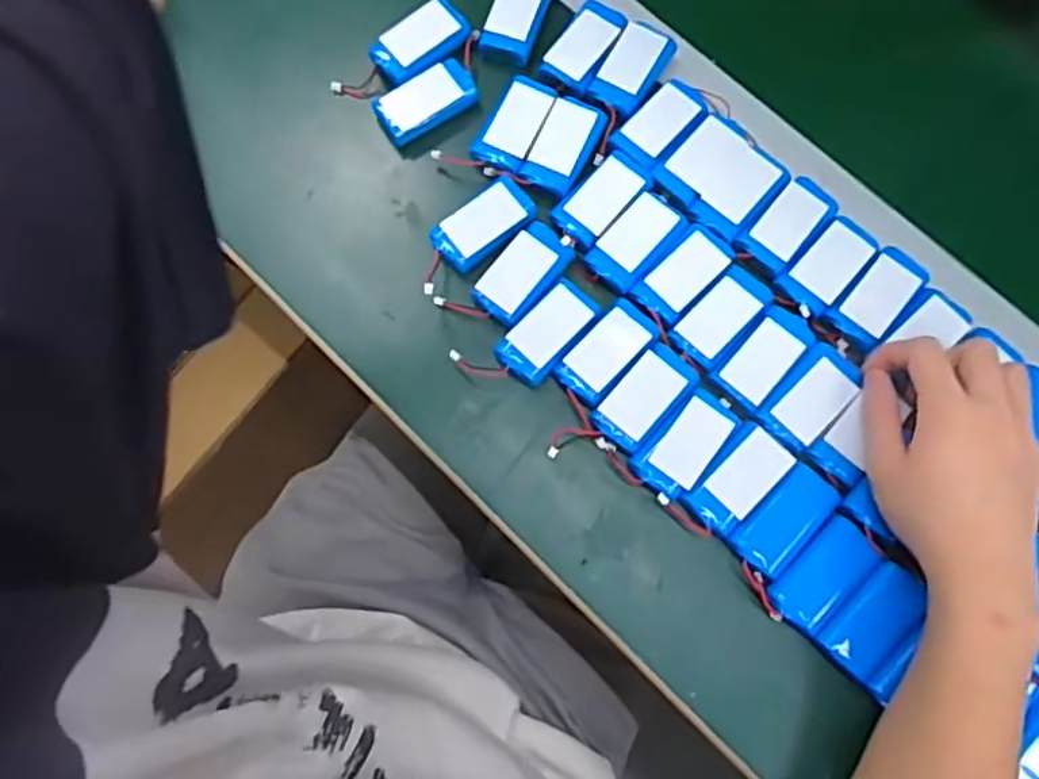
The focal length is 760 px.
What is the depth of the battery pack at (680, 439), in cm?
47.1
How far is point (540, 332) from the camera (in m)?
0.481
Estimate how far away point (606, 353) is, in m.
0.478
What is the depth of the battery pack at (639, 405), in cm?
47.9
